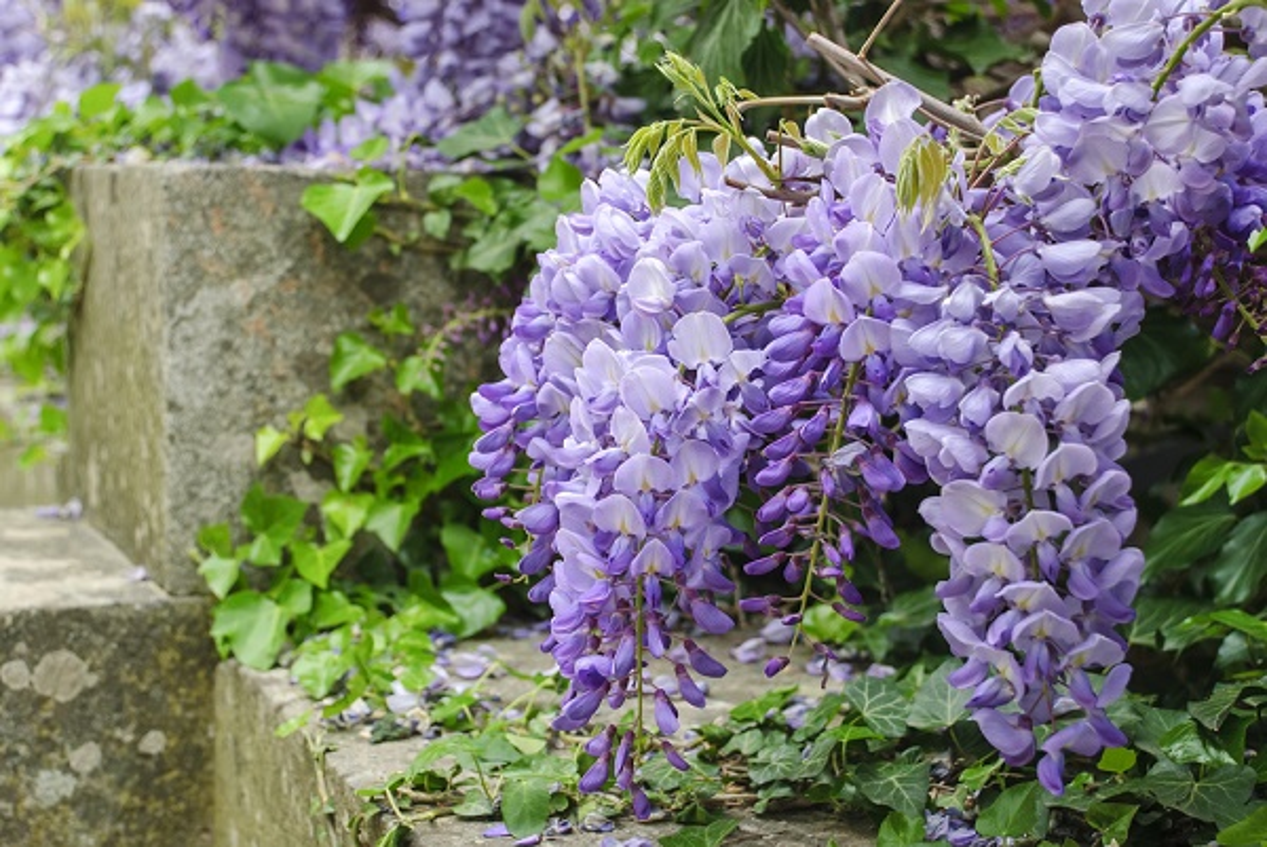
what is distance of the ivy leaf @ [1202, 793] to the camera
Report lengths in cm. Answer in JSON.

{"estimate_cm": 152}

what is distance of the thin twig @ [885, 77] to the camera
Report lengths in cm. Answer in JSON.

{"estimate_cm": 156}

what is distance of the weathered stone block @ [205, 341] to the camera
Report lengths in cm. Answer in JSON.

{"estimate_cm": 220}

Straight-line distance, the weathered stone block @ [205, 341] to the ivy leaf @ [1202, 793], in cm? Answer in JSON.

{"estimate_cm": 106}

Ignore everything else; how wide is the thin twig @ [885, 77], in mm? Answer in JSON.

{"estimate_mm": 11}

